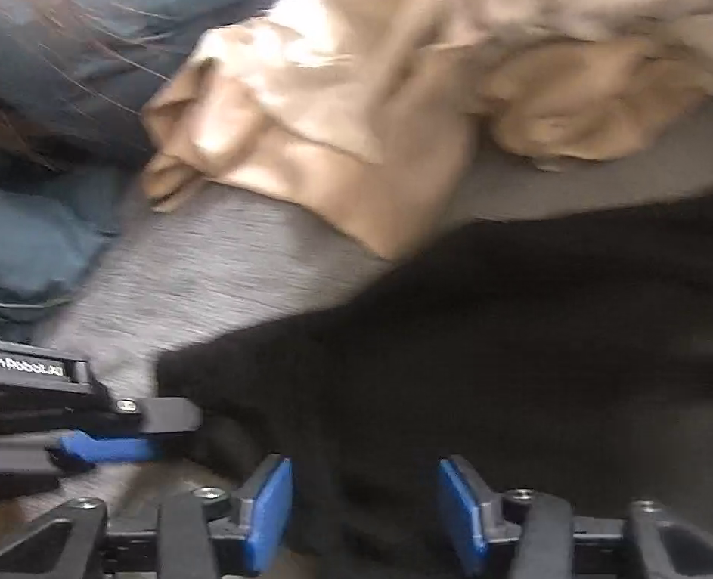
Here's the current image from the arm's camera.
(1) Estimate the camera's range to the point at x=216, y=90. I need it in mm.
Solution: Roughly 402 millimetres.
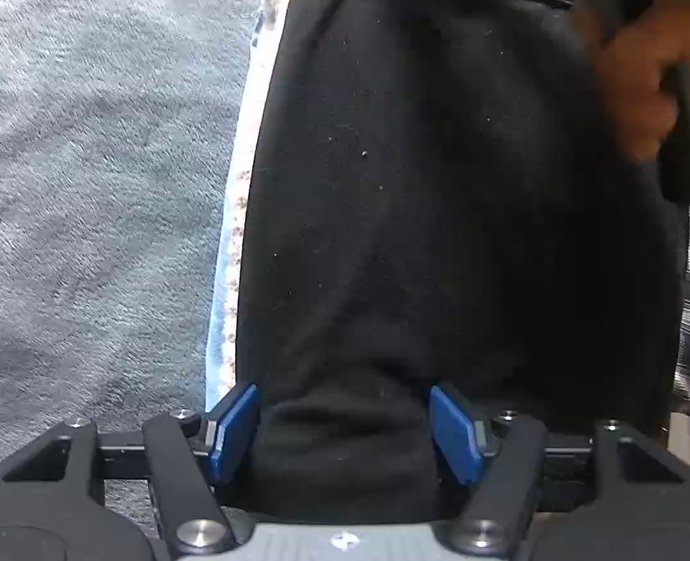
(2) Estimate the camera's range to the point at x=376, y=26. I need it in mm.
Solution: Roughly 175 millimetres.
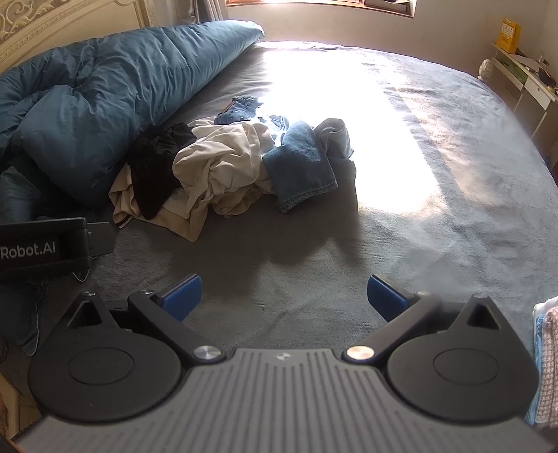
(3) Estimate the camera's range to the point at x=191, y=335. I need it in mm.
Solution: Roughly 67 millimetres.
